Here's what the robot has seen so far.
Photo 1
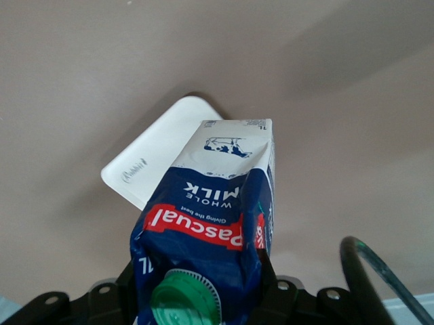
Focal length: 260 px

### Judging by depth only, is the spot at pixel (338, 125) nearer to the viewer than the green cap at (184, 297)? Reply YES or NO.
NO

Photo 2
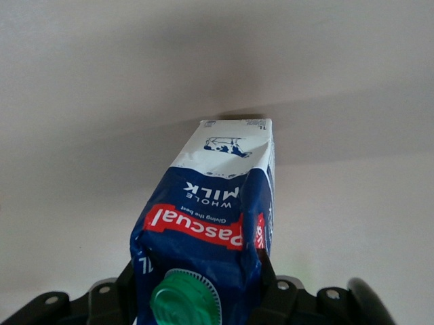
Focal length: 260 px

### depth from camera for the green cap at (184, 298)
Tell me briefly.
Maybe 107 millimeters.

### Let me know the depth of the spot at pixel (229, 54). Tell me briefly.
257 millimeters from the camera.

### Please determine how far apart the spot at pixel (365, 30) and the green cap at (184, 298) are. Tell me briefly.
Just about 259 millimeters.

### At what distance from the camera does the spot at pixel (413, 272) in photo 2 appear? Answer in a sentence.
It's roughly 417 millimeters from the lens.

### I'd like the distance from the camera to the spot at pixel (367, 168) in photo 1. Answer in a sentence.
I'd say 470 millimeters.

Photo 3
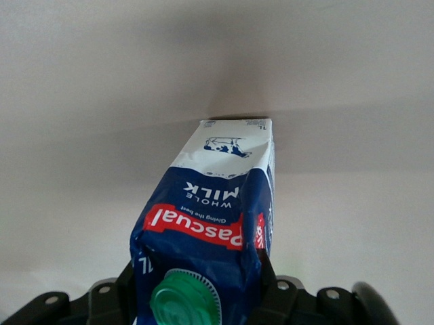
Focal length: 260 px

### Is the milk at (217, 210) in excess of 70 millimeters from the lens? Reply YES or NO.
YES

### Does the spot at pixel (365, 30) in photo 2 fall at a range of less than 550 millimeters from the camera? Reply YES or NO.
YES

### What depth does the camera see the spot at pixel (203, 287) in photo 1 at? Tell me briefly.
About 111 millimeters from the camera.

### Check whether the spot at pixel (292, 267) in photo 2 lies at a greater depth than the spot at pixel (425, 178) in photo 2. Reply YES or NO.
YES

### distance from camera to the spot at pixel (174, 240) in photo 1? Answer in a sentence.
I'd estimate 119 millimeters.

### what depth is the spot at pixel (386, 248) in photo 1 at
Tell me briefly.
Looks like 592 millimeters.

